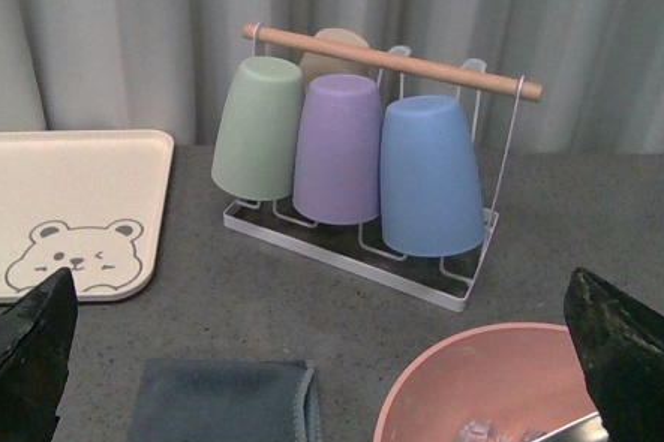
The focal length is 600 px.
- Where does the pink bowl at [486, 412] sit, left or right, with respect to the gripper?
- The answer is right.
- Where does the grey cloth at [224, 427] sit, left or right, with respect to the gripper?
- The answer is left.
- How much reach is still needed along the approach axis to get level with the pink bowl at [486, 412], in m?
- Approximately 0.147 m.
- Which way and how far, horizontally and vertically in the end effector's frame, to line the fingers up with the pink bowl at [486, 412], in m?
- In the gripper's own frame, pointing the fingers straight at the pink bowl at [486, 412] calls for a shift of 0.124 m to the right and 0.237 m down.
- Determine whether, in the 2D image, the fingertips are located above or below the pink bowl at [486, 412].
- The fingertips appear above the pink bowl at [486, 412] in the 2D image.
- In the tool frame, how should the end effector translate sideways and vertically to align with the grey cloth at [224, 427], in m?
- It's 0.031 m to the left and 0.276 m down in the gripper's frame.
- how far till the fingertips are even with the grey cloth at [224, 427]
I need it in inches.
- Roughly 6.5 in ahead of the tips.
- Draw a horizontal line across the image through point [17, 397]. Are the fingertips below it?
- No.
